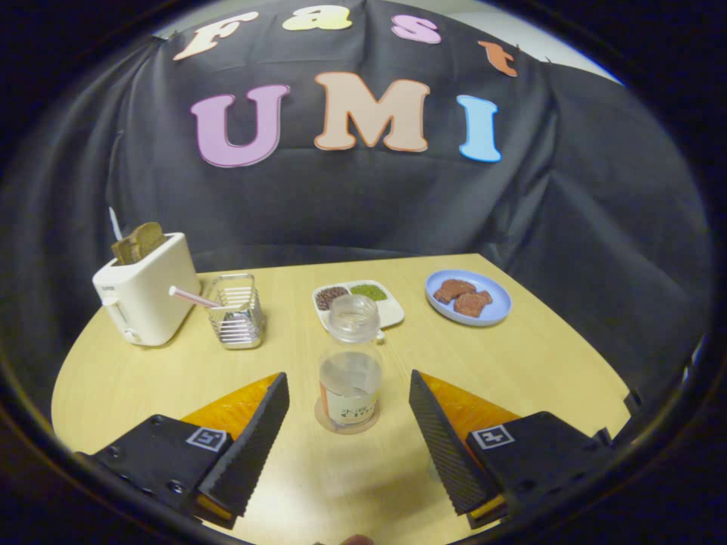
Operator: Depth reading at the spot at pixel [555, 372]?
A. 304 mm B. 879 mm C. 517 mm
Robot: A
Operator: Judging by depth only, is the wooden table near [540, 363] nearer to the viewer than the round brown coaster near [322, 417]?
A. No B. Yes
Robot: A
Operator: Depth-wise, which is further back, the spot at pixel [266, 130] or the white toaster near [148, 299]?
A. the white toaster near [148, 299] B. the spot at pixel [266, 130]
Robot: B
